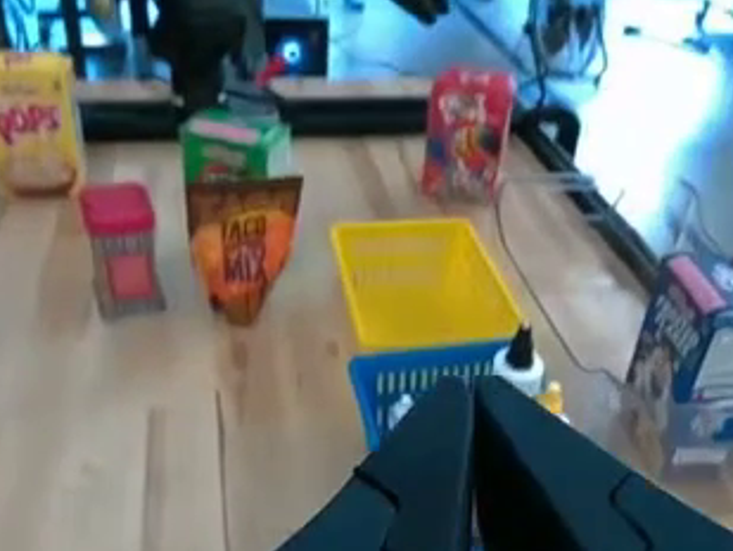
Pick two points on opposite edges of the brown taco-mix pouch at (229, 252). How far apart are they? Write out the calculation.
Physical span ≈ 7.0 cm
Endpoints: (192, 255), (291, 249)
Span in the image = √((291 - 192)² + (255 - 249)²) = 99 px
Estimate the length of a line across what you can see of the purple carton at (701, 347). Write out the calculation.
Physical span ≈ 11.4 cm
Endpoints: (673, 448), (727, 260)
Span in the image = √((727 - 673)² + (448 - 260)²) = 196 px
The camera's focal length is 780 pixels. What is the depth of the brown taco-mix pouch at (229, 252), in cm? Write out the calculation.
Depth = focal length · physical span / span in the image = 780 · 7.0 / 99 = 55.2 cm
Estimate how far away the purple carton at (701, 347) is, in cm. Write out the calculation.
Depth = focal length · physical span / span in the image = 780 · 11.4 / 196 = 45.4 cm
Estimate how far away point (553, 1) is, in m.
3.334
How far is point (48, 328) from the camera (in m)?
0.557
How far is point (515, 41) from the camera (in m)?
3.595
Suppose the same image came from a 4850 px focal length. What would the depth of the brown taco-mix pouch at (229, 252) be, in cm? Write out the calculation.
Depth = focal length · physical span / span in the image = 4850 · 7.0 / 99 = 342.9 cm
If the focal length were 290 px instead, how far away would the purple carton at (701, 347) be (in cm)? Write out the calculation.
Depth = focal length · physical span / span in the image = 290 · 11.4 / 196 = 16.9 cm
